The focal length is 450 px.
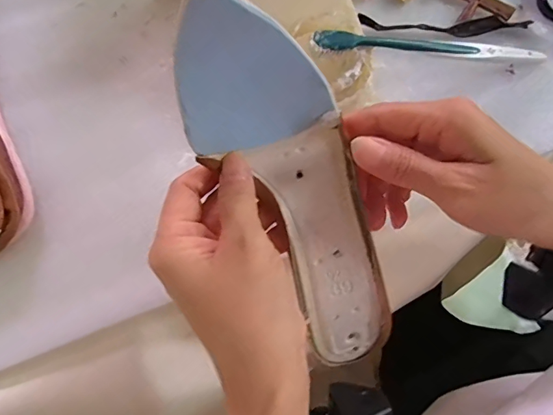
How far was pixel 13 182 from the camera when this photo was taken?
0.312 meters

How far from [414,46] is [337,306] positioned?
188mm

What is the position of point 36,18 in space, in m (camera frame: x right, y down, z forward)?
(-0.195, -0.154, 0.364)

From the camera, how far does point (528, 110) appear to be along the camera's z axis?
1.091ft

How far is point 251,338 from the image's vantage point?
0.194m

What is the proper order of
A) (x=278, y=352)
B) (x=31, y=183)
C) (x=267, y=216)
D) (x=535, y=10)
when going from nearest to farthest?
(x=278, y=352) < (x=267, y=216) < (x=31, y=183) < (x=535, y=10)

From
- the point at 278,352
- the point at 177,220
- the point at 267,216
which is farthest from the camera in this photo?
the point at 267,216

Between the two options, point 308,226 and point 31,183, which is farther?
point 31,183

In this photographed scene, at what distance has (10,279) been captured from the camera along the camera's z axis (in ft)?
0.994

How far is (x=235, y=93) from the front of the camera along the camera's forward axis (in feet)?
0.652

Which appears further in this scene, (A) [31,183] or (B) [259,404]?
(A) [31,183]

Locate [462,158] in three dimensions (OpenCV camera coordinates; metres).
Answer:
(0.091, -0.024, 0.217)

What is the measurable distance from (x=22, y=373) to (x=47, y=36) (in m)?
0.253

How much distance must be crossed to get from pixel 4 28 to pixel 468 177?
36.6 centimetres

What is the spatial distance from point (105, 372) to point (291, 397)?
144 mm

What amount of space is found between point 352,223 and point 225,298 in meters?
0.090

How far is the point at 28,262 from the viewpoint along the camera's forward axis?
306 millimetres

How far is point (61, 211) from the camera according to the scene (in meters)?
0.313

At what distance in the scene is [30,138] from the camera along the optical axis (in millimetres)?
326

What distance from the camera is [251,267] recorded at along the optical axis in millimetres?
200

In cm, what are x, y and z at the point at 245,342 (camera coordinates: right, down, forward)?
(-1.3, 5.7, 19.4)

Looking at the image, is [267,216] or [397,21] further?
[397,21]

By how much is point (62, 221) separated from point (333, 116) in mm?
203
